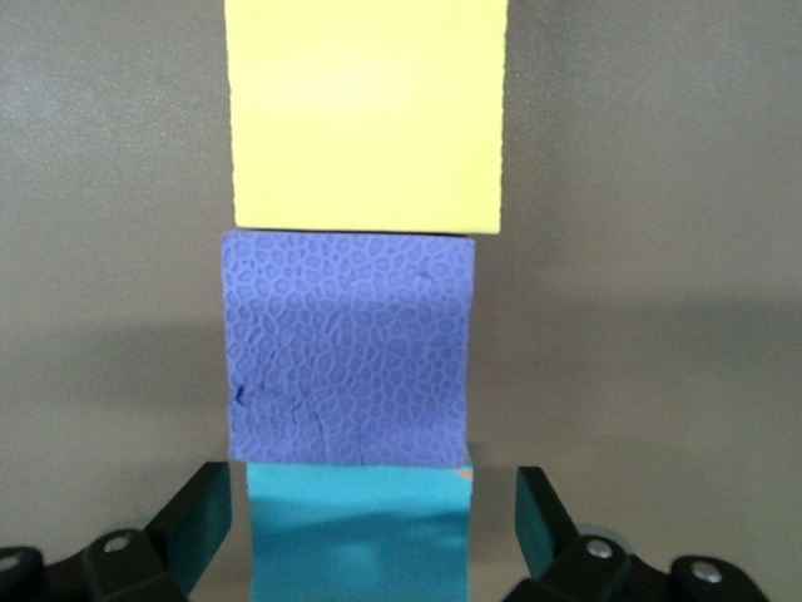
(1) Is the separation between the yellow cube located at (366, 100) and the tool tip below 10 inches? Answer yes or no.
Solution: Yes
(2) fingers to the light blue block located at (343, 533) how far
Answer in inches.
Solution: 1.3 inches
